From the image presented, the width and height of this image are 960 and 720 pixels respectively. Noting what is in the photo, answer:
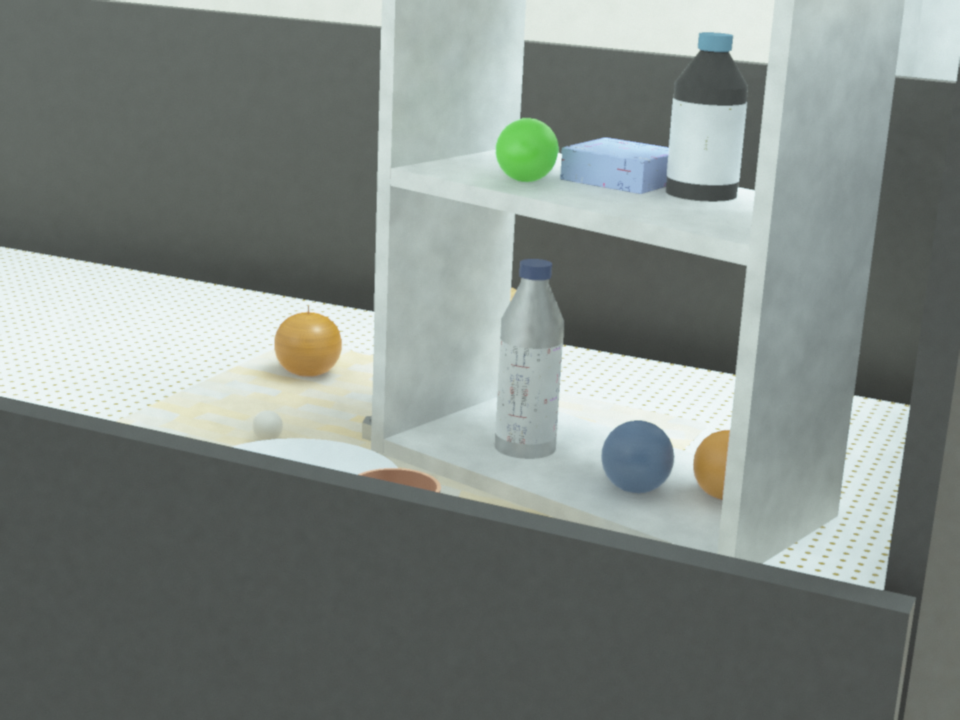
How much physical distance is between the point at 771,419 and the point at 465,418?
40.0 cm

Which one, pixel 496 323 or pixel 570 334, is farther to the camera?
pixel 570 334

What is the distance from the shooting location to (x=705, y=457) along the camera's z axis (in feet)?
4.461

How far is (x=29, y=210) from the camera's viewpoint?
2.236m

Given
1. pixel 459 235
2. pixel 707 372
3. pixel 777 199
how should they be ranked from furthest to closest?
pixel 707 372, pixel 459 235, pixel 777 199

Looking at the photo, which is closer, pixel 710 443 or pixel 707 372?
pixel 710 443

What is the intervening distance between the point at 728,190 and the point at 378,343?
1.203 feet

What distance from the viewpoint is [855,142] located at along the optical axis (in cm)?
124.5

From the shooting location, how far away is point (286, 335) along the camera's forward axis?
1.670 m

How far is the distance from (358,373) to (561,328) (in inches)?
14.28

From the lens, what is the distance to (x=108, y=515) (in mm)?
944

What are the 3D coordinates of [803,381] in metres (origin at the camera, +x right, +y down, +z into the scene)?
(0.271, 0.018, 1.275)

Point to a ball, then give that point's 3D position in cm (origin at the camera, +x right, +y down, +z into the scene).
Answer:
[637, 456], at (14.0, 8.6, 135.1)

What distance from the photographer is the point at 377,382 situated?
4.841 feet

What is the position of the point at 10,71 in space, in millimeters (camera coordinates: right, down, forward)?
(-674, -414, 2182)

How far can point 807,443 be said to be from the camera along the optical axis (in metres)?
1.310

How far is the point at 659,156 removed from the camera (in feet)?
4.460

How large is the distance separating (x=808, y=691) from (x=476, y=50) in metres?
0.841
